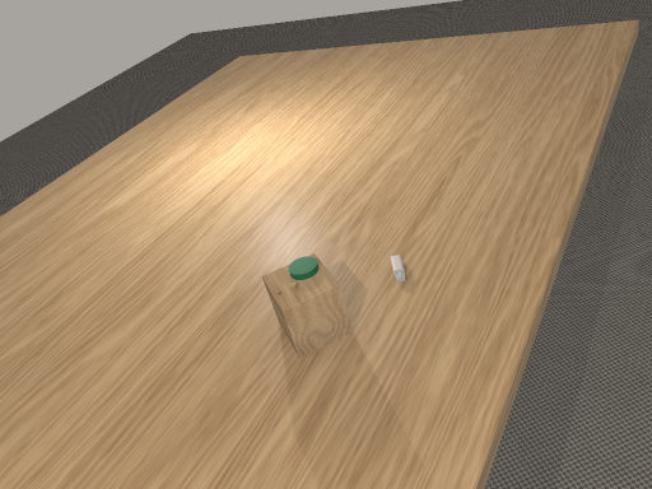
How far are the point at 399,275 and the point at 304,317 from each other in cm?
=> 16
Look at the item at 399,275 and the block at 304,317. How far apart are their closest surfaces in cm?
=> 9
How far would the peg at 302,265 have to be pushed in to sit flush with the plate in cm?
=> 1
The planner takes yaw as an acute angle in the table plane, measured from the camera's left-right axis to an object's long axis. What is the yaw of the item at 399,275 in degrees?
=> 88
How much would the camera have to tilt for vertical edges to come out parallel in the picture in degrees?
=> 32
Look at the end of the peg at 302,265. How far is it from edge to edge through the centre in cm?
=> 4
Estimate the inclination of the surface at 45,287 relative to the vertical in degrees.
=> 90
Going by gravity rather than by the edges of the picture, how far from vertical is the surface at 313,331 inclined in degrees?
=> 0
